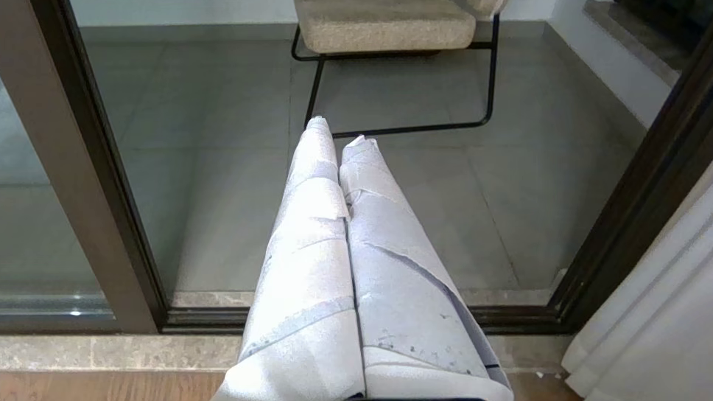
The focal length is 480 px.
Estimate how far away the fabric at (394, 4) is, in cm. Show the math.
Physical span ≈ 50.6 cm
Edges: (295, 8), (453, 2)
Apparent span = √((453 - 295)² + (8 - 2)²) = 158 px
Distance from the camera = focal length × physical span / apparent span = 480 × 50.6 / 158 = 153.7 cm
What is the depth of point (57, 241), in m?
1.310
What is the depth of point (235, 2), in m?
2.151
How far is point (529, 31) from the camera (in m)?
2.104
